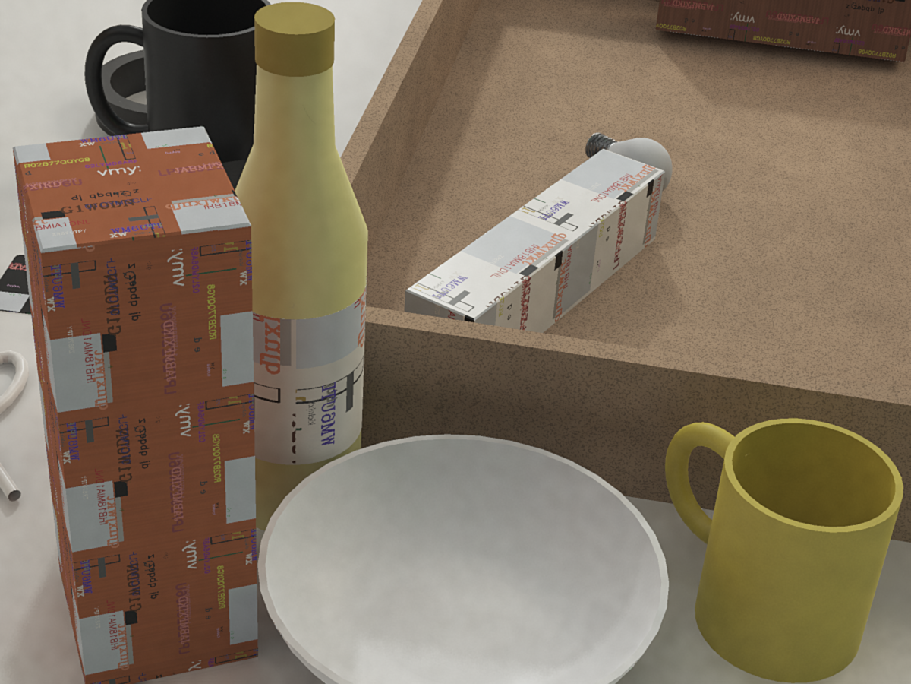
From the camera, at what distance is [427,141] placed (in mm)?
1007

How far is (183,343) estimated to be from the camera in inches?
21.36

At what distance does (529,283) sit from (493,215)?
14.4 centimetres

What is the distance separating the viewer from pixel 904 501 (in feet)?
2.331

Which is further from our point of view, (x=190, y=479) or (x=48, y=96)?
(x=48, y=96)

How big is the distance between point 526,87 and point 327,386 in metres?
0.471

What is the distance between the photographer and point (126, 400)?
0.548 meters

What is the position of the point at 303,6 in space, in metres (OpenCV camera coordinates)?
(-0.058, -0.127, 0.604)

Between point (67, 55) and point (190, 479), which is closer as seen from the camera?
point (190, 479)

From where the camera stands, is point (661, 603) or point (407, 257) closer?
point (661, 603)

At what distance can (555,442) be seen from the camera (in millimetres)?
728

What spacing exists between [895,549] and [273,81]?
35.1 cm

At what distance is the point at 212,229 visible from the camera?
1.710 ft

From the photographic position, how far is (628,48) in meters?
1.143

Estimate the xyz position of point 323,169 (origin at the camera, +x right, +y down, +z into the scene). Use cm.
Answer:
(-5.1, -6.7, 61.8)

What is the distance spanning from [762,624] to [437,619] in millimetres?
132

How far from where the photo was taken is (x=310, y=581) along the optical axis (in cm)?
65.7
